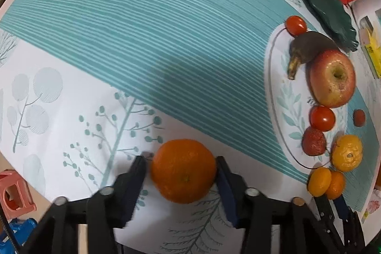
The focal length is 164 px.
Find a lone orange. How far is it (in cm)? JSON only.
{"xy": [183, 173], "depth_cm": 9.8}
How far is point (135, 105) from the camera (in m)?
0.128
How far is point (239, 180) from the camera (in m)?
0.089
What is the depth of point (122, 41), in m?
0.129
